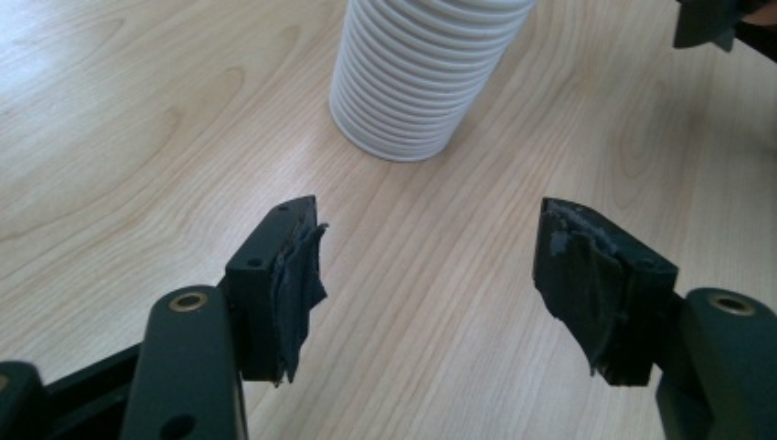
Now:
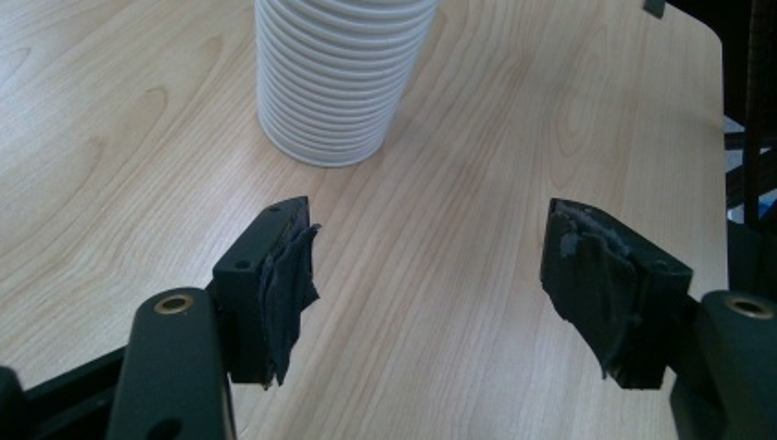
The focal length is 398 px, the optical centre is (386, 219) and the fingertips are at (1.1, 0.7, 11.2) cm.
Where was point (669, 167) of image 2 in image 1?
[737, 200]
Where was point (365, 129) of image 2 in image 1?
[437, 126]
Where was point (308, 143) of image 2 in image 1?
[376, 136]
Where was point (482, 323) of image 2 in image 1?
[539, 335]
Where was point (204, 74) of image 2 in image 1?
[280, 59]
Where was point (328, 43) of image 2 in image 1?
[417, 39]
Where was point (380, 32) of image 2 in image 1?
[467, 35]
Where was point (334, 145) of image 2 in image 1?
[401, 141]
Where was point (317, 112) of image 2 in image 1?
[389, 108]
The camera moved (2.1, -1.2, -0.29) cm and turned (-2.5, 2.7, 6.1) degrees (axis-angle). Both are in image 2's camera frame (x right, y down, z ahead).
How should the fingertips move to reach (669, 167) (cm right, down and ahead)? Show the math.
Match in image 1: (737, 200)
Lens distortion: small
With the camera's turn undone = (737, 200) rotated by (2.5, -2.7, -6.1) degrees = (702, 149)
Parallax in x = 702 - 669 = 33 px
Pixels from centre = 702 - 386 = 316 px
Depth = (focal length * move right - pixels from centre * move ahead) / parallax = (398 * 2.1 - 316 * (-0.29)) / 33 = (835.8 - (-91.64)) / 33 = 927.44 / 33 = 28.1 cm
Right of the camera: about 20.2 cm
Down from the camera: about -3.7 cm
From the fingertips = (right, down, depth) - fingertips = (20.2, -3.7, 28.1) - (1.1, 0.7, 11.2) = (19.1, -4.4, 16.9) cm
Between the fingers? no
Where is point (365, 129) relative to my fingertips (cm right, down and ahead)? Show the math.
Match in image 1: (437, 126)
Lens distortion: small
With the camera's turn undone = (437, 126) rotated by (2.5, -2.7, -6.1) degrees = (407, 104)
Parallax in x = 407 - 365 = 42 px
Pixels from centre = 407 - 386 = 21 px
Depth = (focal length * move right - pixels from centre * move ahead) / parallax = (398 * 2.1 - 21 * (-0.29)) / 42 = (835.8 - (-6.09)) / 42 = 841.89 / 42 = 20.0 cm
Right of the camera = (x - centre x) * depth / focal length = (365 - 386) * 20.0 / 398 = -1.1 cm
Down from the camera = (y - centre y) * depth / focal length = (129 - 219) * 20.0 / 398 = -4.5 cm
From the fingertips = (right, down, depth) - fingertips = (-1.1, -4.5, 20.0) - (1.1, 0.7, 11.2) = (-2.2, -5.2, 8.8) cm
Between the fingers? no
